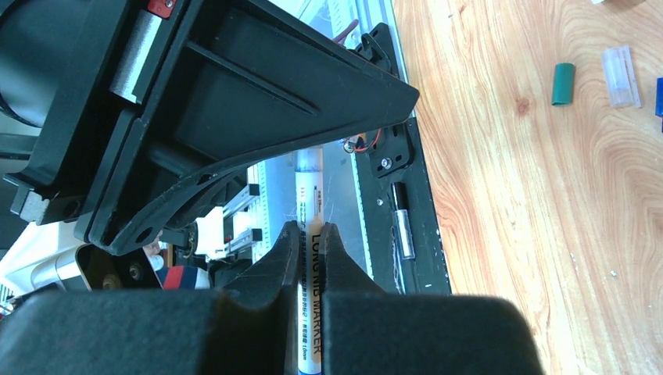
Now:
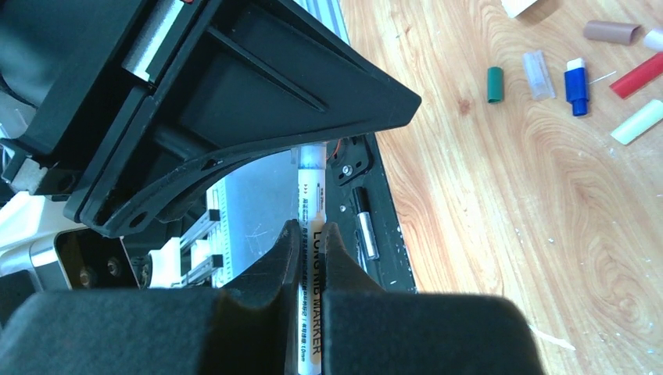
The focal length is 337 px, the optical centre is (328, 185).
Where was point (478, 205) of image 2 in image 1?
[528, 220]
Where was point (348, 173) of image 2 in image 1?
[387, 166]
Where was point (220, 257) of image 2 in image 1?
[259, 231]
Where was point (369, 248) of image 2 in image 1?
[405, 247]
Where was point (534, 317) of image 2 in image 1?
[583, 352]
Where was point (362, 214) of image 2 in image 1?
[399, 211]
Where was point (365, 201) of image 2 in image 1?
[403, 197]
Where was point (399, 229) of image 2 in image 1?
[438, 232]
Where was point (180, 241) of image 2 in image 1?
[223, 210]
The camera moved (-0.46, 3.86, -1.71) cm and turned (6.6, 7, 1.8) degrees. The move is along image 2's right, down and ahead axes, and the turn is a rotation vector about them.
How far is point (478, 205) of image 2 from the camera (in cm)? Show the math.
In image 1: (528, 220)
Lens distortion: small
With the camera's turn undone = (528, 220) rotated by (-6.6, -7, -1.8) degrees = (480, 251)
Parallax in y = 251 - 205 = 46 px
Pixels from centre = 251 - 185 = 66 px
Depth = (focal length * move down - pixels from centre * move ahead) / parallax = (337 * 3.86 - 66 * (-1.71)) / 46 = (1300.82 - (-112.86)) / 46 = 1413.68 / 46 = 30.7 cm
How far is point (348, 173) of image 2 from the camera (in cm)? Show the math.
In image 1: (387, 166)
Lens distortion: small
With the camera's turn undone = (387, 166) rotated by (-6.6, -7, -1.8) degrees = (345, 204)
Parallax in y = 204 - 173 = 31 px
Pixels from centre = 204 - 185 = 19 px
Depth = (focal length * move down - pixels from centre * move ahead) / parallax = (337 * 3.86 - 19 * (-1.71)) / 31 = (1300.82 - (-32.49)) / 31 = 1333.31 / 31 = 43.0 cm
